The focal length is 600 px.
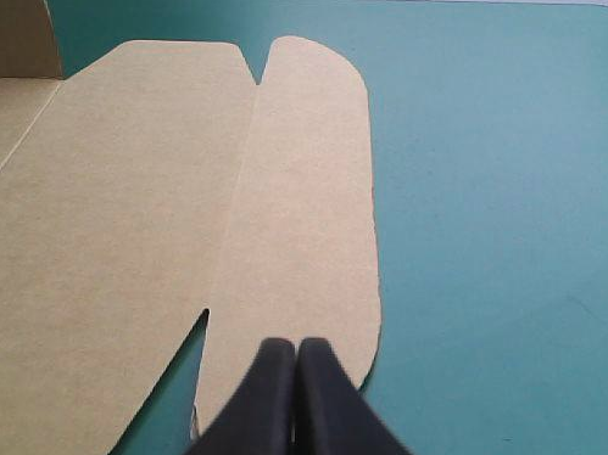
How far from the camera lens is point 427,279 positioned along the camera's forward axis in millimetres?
374

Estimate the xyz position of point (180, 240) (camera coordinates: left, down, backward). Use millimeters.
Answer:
(80, 8, -390)

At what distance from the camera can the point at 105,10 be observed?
2.189 ft

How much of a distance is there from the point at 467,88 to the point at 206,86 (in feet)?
0.781

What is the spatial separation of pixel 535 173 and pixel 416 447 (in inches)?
10.04

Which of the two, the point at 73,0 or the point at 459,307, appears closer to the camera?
the point at 459,307

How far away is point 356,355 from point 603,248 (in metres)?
0.192

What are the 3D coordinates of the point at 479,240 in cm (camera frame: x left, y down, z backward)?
(-11.6, 0.8, -40.3)

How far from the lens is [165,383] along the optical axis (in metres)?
0.311

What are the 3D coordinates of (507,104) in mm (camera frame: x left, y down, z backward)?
(-179, -109, -538)

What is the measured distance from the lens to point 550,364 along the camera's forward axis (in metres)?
0.331

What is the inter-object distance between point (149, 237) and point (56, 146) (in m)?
0.136

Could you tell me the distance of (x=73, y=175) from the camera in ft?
1.433

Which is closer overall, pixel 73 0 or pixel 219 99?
pixel 219 99

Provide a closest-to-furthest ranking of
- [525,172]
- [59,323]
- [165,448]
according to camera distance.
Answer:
[165,448] → [59,323] → [525,172]

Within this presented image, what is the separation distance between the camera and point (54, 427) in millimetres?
289

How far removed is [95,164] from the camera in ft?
1.469

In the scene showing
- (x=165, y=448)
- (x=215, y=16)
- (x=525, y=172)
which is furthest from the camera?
(x=215, y=16)

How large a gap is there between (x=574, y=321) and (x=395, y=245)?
0.370 ft

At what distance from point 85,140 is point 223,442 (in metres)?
0.435

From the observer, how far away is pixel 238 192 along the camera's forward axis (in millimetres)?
428

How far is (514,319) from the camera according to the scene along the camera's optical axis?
35.4 cm
